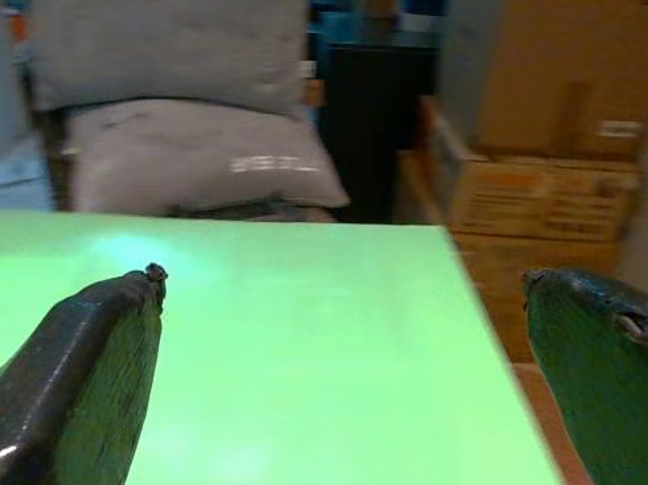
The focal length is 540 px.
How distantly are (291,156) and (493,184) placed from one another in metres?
0.365

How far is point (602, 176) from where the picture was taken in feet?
3.051

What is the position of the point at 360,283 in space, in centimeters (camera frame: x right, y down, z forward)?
(3.0, 3.4, 45.5)

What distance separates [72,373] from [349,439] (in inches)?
10.65

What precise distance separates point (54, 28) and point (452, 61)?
73.2 cm

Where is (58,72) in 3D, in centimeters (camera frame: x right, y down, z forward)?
(-41.0, -26.4, 80.1)

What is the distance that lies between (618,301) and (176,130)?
0.810 meters

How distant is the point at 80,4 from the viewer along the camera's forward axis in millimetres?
791

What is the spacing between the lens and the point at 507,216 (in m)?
0.975

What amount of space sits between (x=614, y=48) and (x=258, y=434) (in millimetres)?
874

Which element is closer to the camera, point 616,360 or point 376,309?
point 616,360

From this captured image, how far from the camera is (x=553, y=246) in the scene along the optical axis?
1.002 m

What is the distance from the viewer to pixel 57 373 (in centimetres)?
6.4

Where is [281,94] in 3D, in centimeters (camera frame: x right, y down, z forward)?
(-7.2, -24.6, 87.6)

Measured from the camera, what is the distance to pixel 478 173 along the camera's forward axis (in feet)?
3.071

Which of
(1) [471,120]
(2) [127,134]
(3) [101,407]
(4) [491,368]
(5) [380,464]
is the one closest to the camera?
(3) [101,407]

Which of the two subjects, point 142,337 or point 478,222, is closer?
point 142,337

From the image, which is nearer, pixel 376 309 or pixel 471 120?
pixel 376 309

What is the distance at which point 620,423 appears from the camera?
0.077 meters

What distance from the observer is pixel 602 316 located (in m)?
0.079

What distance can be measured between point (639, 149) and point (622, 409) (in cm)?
103.9

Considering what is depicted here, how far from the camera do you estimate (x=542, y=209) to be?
3.164ft

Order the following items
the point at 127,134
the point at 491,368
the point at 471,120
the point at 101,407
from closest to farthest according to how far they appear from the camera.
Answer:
the point at 101,407
the point at 491,368
the point at 127,134
the point at 471,120
